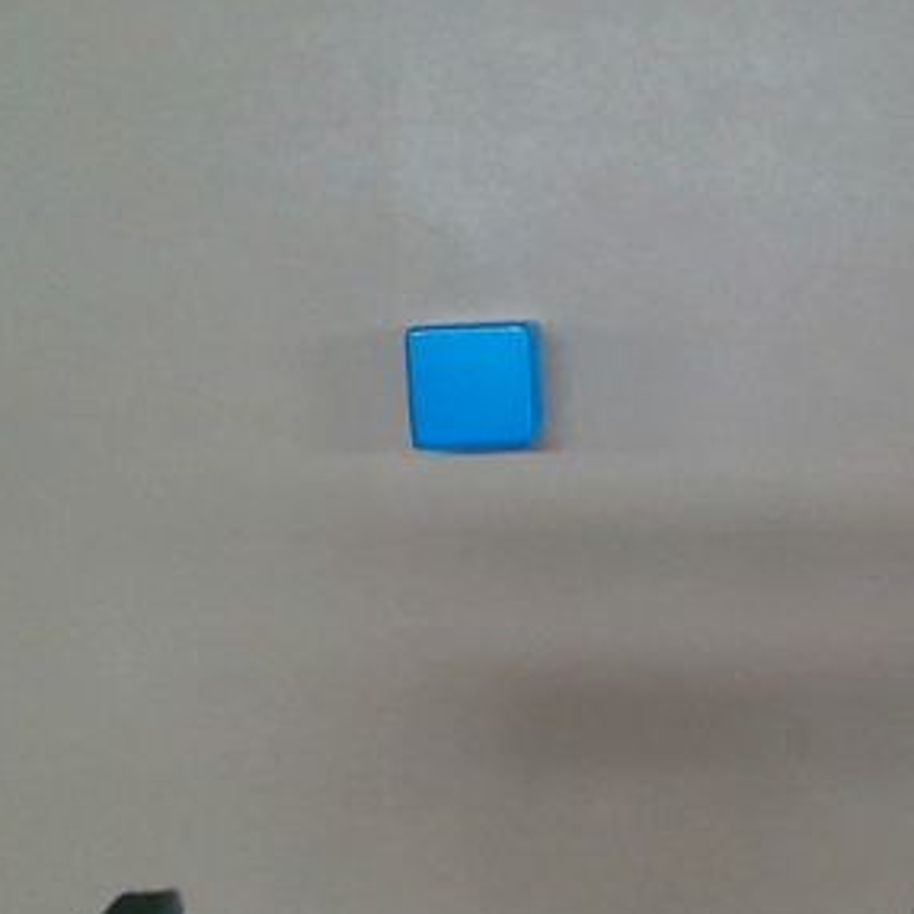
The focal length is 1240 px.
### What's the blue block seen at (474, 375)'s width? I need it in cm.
approx. 5.5 cm

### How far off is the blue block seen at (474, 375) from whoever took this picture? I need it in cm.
approx. 50.3 cm

